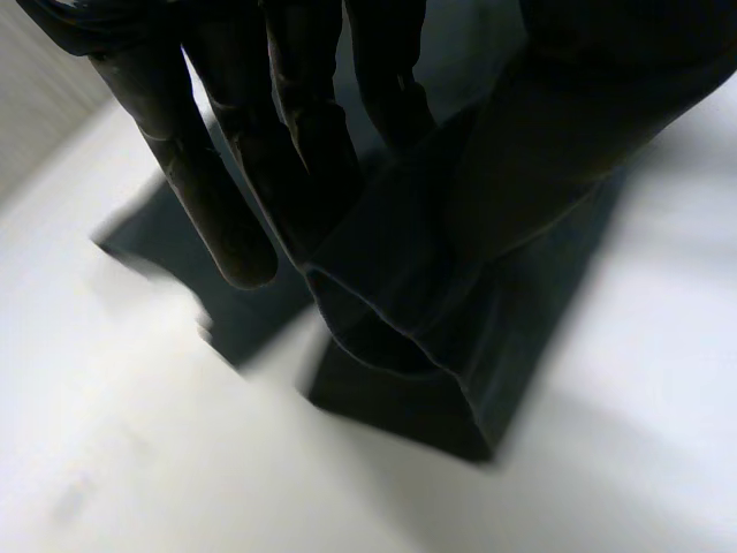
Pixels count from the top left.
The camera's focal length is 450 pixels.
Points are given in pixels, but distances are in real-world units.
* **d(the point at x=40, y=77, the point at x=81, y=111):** 6.2 cm
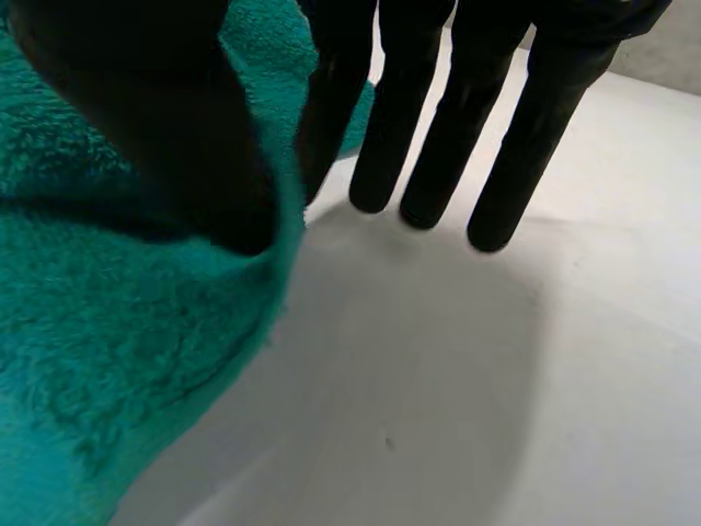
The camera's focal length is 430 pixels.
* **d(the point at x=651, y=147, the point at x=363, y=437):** 33.1 cm
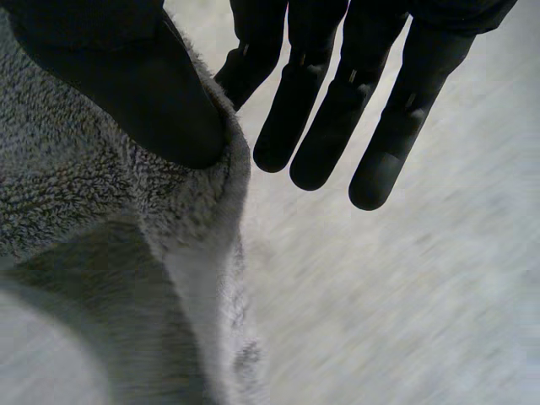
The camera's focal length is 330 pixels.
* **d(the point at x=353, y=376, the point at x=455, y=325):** 22.3 cm
